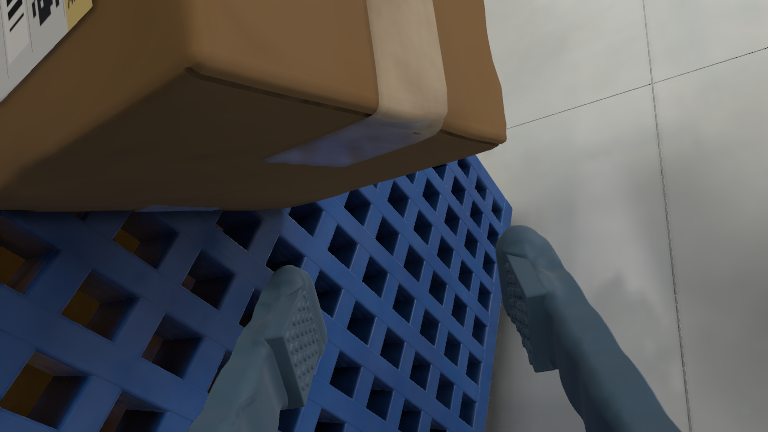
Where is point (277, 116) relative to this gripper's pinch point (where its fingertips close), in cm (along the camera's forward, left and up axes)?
(-4.2, 3.6, 5.2)

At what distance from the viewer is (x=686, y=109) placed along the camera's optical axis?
0.570m

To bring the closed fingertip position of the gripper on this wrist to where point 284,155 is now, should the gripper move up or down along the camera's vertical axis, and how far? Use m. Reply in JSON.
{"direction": "up", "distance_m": 0.047}

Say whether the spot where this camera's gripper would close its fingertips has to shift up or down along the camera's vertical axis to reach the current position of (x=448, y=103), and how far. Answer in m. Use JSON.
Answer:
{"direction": "up", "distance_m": 0.066}

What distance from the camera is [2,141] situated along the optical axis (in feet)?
0.516

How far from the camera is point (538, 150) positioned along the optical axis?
67.0 cm

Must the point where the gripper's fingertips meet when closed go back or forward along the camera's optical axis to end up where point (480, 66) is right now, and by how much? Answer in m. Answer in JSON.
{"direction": "forward", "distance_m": 0.035}

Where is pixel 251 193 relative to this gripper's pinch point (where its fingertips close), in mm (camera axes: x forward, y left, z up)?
(59, 70, 36)

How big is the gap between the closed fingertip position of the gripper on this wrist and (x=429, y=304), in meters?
0.252

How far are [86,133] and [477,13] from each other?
6.36 inches

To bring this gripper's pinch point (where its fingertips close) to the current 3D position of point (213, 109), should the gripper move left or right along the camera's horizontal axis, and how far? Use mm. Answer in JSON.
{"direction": "left", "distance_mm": 49}

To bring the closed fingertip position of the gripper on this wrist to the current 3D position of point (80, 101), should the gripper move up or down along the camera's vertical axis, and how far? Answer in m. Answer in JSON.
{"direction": "up", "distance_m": 0.054}

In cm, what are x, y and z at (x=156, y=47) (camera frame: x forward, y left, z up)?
(10.4, 4.7, 3.5)

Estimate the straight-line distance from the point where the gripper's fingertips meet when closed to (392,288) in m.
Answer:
0.212

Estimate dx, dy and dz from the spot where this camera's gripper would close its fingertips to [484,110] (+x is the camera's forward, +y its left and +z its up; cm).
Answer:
(3.0, -3.2, 6.9)

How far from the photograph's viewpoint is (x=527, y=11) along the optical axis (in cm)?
90.2

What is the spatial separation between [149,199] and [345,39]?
0.396ft

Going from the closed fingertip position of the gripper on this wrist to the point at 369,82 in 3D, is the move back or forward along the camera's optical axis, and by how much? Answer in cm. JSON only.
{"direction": "back", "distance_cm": 3.3}

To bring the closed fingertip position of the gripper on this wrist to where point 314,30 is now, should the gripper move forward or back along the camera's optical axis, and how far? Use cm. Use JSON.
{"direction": "back", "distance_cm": 4.8}

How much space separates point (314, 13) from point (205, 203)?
0.138 meters
